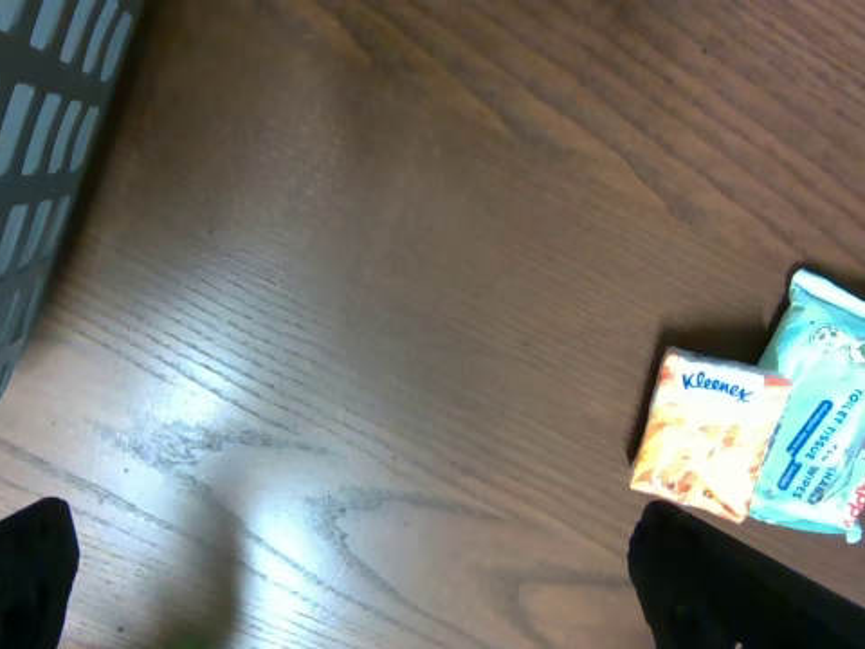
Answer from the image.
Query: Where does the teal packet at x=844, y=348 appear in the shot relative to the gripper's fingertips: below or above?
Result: above
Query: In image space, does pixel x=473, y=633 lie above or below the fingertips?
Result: below
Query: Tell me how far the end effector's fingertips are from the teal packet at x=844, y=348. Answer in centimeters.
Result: ~30.1 cm
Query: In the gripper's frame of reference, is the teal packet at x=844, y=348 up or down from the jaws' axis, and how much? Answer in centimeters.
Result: 6.0 cm down
